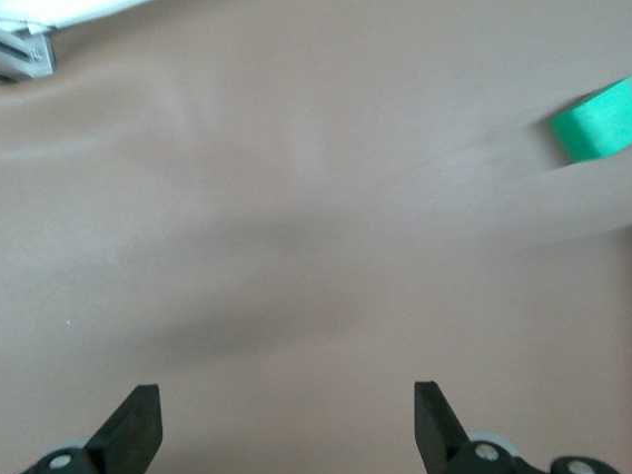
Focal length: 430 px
Tell me how far into the scene the spot at (464, 278) sits, measured from the camera. Use cm. Tell me briefly. Maybe 41.8 cm.
What's the z-distance of the spot at (257, 107) from the camera (cm)? Tell me briefly. Roughly 41.4 cm.
At what distance from the camera does the spot at (5, 16) appear (cm)? Answer in a sentence. The depth is 38.8 cm.
